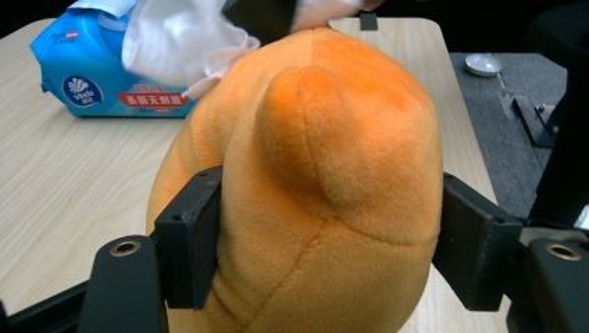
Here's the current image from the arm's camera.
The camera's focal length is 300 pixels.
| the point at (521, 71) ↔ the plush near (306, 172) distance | 173.8 centimetres. |
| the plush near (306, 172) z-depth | 6.1 centimetres. |
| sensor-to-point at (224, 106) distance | 8.4 centimetres. |
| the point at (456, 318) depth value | 14.6 centimetres. |
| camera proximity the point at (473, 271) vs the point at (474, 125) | The point at (473, 271). |
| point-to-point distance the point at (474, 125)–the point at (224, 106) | 130.3 centimetres. |
